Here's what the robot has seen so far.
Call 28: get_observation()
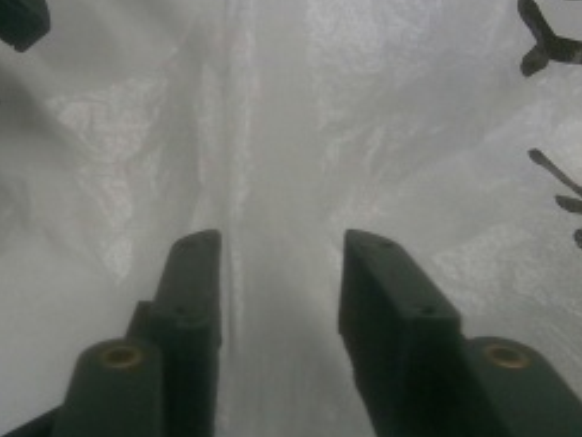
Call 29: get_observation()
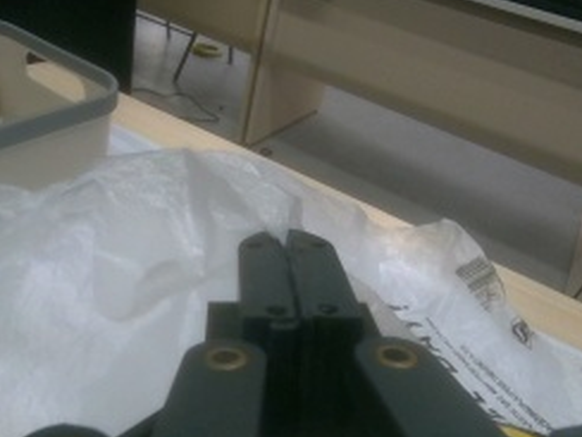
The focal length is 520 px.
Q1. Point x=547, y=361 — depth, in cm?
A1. 28.7cm

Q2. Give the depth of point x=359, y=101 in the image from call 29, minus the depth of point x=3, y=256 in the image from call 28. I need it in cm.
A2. 249.0cm

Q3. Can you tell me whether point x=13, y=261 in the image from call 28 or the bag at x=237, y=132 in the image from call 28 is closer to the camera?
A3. point x=13, y=261 in the image from call 28

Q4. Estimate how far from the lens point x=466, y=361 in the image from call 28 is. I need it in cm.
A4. 7.0cm

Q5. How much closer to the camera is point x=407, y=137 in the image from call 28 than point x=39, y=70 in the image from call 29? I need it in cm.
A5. 30.6cm

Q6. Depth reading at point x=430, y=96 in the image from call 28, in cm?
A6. 16.3cm

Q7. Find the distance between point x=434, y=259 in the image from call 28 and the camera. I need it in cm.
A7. 12.7cm

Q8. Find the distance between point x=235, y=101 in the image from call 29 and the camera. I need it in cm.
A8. 235.6cm

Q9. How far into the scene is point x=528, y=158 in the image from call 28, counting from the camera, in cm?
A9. 15.3cm

